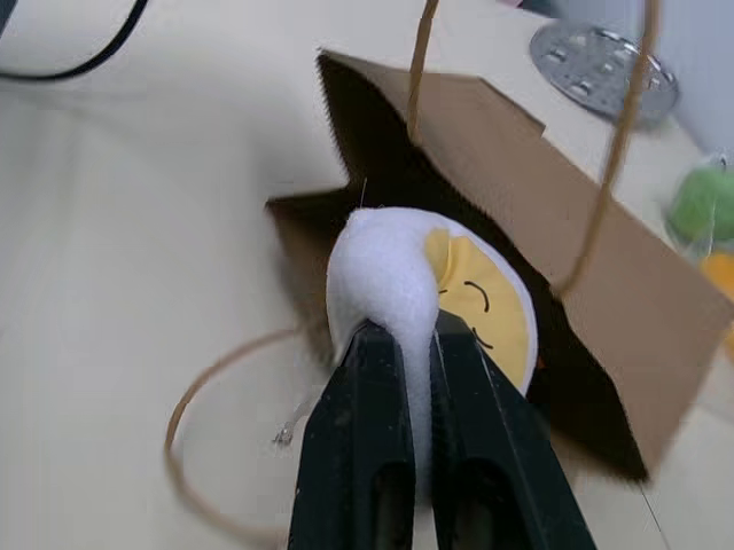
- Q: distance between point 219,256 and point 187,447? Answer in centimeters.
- About 10.4 cm apart.
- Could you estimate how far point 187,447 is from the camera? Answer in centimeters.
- It's roughly 20.3 cm from the lens.
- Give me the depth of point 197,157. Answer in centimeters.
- Estimated at 28.7 cm.
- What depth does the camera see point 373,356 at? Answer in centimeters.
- Its depth is about 7.1 cm.
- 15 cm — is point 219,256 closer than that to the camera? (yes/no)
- No
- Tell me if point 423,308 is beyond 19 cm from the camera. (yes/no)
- No
